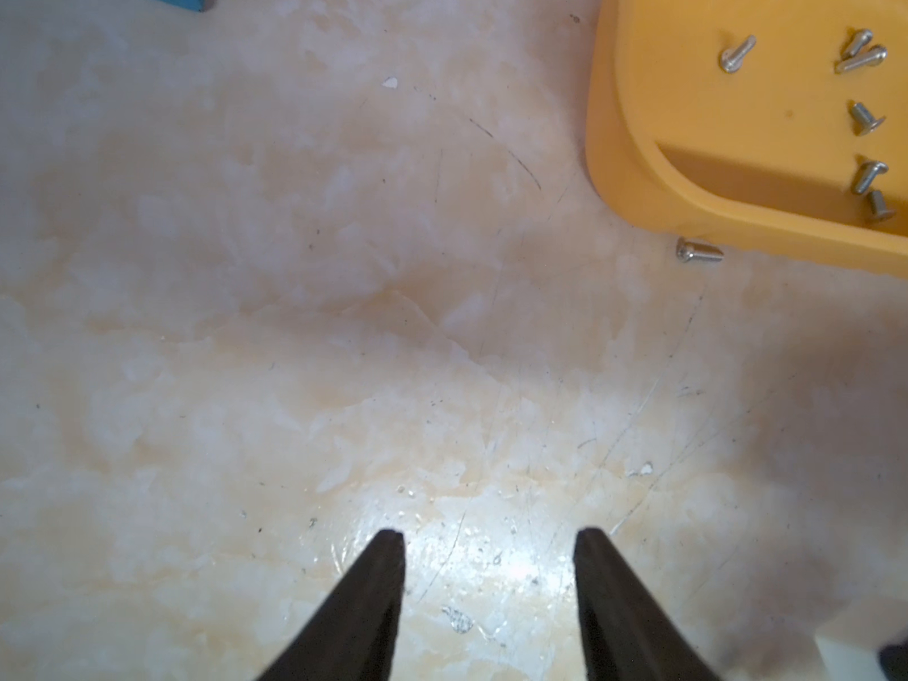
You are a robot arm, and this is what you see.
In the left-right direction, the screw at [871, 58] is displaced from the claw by 21 cm right.
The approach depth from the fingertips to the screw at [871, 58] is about 18 cm.
